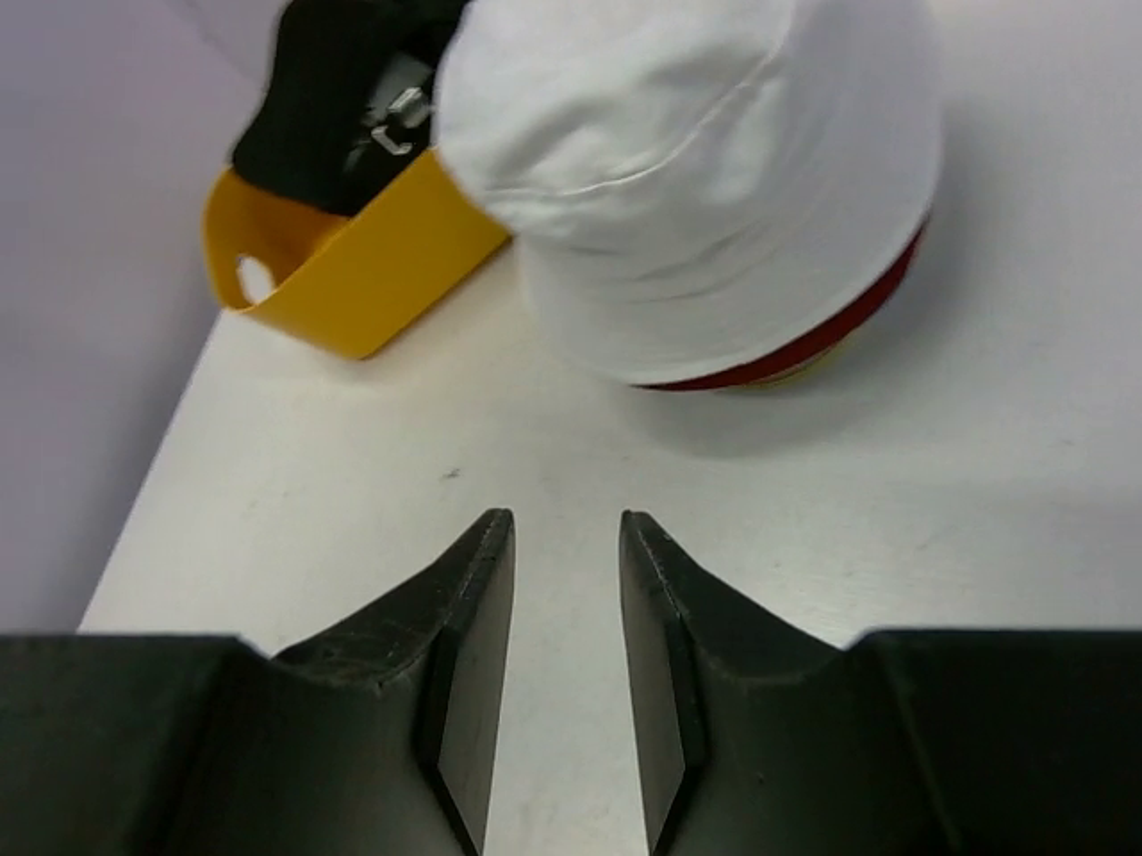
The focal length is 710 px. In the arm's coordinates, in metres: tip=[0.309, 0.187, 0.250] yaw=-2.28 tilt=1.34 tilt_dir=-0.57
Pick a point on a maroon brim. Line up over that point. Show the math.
Maroon brim: at (839, 330)
Spot straight below the gripper: (817, 649)
Offset right in the picture ~ 0.044 m
Offset up in the picture ~ 0.131 m
Picture right, in the arm's axes = (cos(yaw), sin(yaw)) = (cos(-2.28), sin(-2.28)) = (-0.651, -0.759)
Picture up, in the arm's axes = (-sin(yaw), cos(yaw)) = (0.759, -0.651)
Move = offset right * picture right + offset up * picture up = 0.044 * (-0.651, -0.759) + 0.131 * (0.759, -0.651) = (0.071, -0.119) m
New position = tip + move = (0.309, 0.187) + (0.071, -0.119) = (0.380, 0.068) m
Distance to move = sqrt(0.071**2 + (-0.119)**2) = 0.139 m
Lined up before the move (within 0.02 m)? 0.139 >= 0.02, so no
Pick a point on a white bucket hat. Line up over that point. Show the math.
White bucket hat: at (696, 179)
Spot straight below the gripper: (817, 649)
Offset right in the picture ~ 0.019 m, after correcting for the viewing angle (in raw pixels, the point is left of the landing spot)
Offset up in the picture ~ 0.136 m
Picture right, in the arm's axes = (cos(yaw), sin(yaw)) = (cos(-2.28), sin(-2.28)) = (-0.651, -0.759)
Picture up, in the arm's axes = (-sin(yaw), cos(yaw)) = (0.759, -0.651)
Move = offset right * picture right + offset up * picture up = 0.019 * (-0.651, -0.759) + 0.136 * (0.759, -0.651) = (0.091, -0.103) m
New position = tip + move = (0.309, 0.187) + (0.091, -0.103) = (0.400, 0.084) m
Distance to move = sqrt(0.091**2 + (-0.103)**2) = 0.137 m
Lined up before the move (within 0.02 m)? 0.137 >= 0.02, so no
